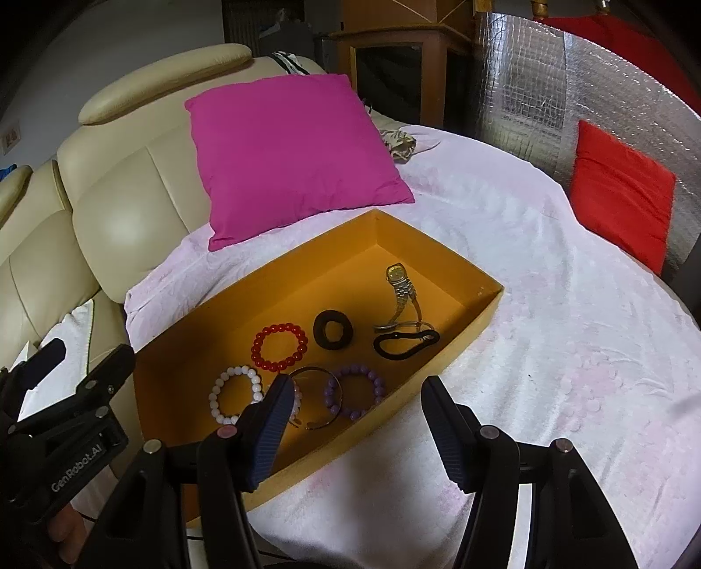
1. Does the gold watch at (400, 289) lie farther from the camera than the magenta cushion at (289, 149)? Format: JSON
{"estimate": false}
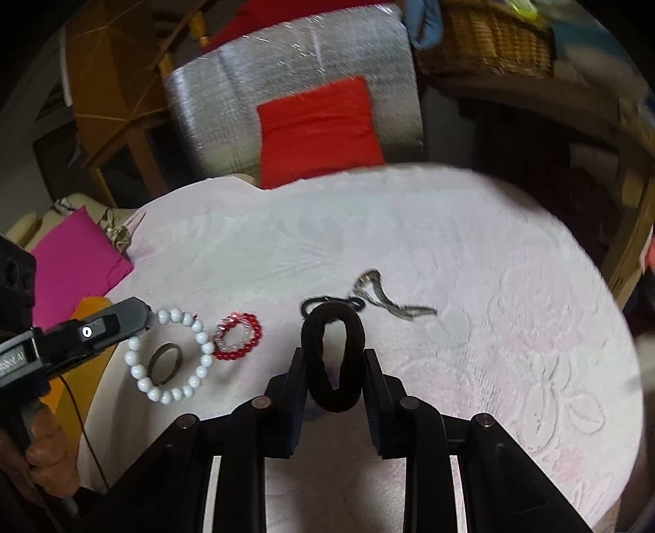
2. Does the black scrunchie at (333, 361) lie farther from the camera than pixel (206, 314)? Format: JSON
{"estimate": false}
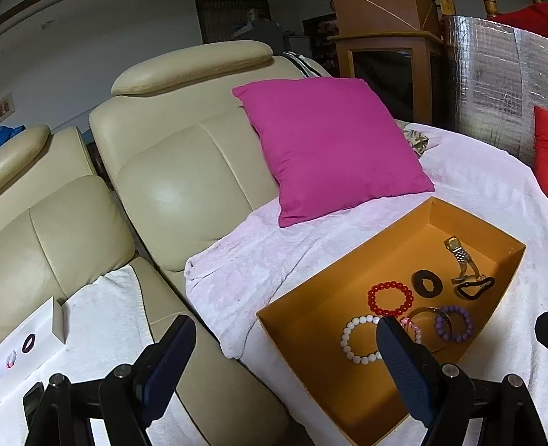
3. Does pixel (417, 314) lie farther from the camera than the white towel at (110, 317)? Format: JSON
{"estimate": false}
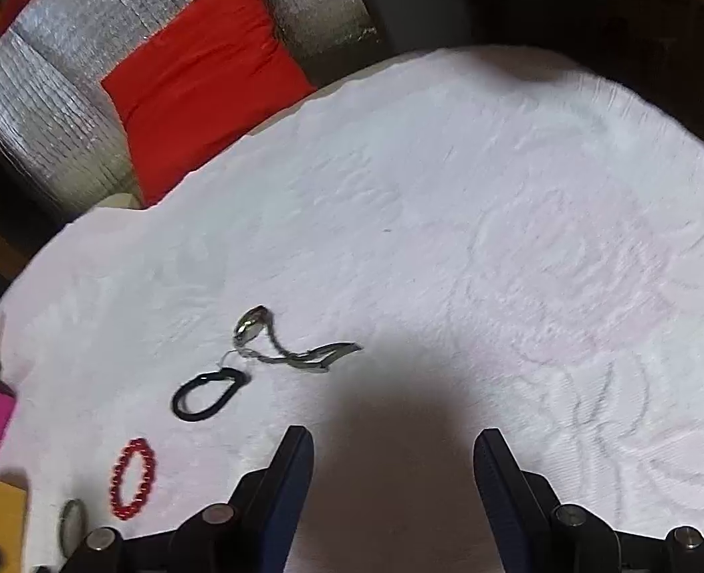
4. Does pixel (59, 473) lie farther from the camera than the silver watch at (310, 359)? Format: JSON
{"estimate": true}
